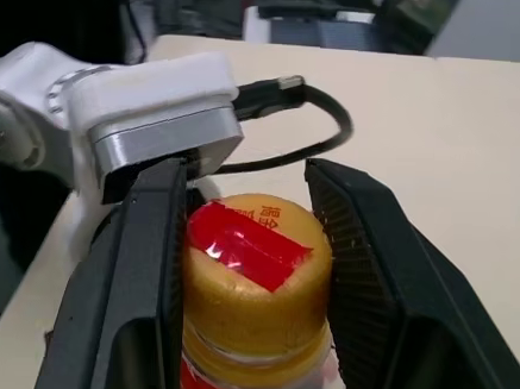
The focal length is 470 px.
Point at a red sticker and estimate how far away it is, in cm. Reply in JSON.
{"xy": [248, 242], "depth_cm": 8.0}
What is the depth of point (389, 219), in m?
0.072
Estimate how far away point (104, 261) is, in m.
0.067
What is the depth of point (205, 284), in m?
0.076
